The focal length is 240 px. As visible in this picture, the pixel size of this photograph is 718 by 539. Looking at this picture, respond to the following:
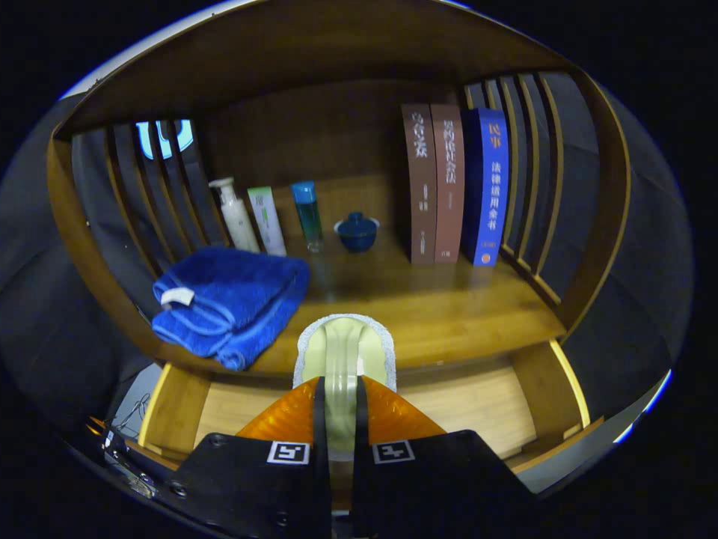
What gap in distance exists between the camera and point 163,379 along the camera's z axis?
0.700 feet

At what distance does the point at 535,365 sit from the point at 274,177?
56.9 centimetres

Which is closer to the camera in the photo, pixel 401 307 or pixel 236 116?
pixel 401 307

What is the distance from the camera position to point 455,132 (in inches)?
9.81

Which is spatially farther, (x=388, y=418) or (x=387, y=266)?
(x=387, y=266)

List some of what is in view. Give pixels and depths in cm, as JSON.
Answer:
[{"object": "open drawer", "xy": [479, 408], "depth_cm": 24.3}, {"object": "countertop", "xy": [448, 299], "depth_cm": 29.5}]

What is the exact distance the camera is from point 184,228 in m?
0.333

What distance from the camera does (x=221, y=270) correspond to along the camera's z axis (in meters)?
0.287

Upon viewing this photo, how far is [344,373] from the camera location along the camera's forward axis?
133 mm

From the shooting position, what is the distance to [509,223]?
0.341 metres

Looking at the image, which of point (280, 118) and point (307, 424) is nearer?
point (307, 424)

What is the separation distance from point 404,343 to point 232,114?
54.2cm

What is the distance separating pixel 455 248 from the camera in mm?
353

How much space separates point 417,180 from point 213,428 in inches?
19.16

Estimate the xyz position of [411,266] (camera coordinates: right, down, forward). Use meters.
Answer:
(0.081, -0.005, 0.369)

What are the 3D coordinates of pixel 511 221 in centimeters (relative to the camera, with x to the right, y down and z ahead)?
(25.2, -9.3, 33.9)

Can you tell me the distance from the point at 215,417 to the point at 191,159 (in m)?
0.529

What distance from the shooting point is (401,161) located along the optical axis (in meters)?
0.422
